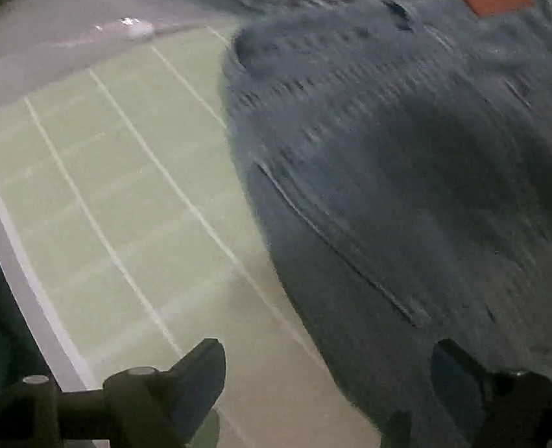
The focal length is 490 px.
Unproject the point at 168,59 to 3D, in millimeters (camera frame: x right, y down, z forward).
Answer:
(-72, -108, 301)

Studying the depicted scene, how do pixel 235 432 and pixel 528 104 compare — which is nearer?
pixel 235 432

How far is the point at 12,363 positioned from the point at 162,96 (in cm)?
40.2

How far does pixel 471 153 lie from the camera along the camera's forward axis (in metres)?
0.23

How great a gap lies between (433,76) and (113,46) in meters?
0.21

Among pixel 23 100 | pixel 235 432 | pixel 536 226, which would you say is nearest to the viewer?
pixel 235 432

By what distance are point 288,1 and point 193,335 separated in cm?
24.6

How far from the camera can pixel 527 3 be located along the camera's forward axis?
324 millimetres

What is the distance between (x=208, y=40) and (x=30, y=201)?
0.540 ft

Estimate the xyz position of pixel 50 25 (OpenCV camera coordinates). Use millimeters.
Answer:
(-169, -144, 306)

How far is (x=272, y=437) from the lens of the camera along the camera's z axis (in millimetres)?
183

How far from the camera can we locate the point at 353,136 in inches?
9.31

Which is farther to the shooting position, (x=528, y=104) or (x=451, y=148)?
(x=528, y=104)

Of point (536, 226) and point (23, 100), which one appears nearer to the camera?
point (536, 226)

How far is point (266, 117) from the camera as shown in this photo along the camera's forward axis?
248 mm

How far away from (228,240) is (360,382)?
9.1 centimetres

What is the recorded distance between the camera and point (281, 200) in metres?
0.23

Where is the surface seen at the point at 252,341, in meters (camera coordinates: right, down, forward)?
(-0.011, 0.051, 0.205)

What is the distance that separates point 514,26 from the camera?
1.052 ft

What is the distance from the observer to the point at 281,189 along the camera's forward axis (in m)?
0.23

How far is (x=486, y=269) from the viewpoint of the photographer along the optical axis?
0.21 m

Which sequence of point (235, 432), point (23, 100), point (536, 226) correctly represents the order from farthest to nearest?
point (23, 100) → point (536, 226) → point (235, 432)

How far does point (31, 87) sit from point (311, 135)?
0.607 feet
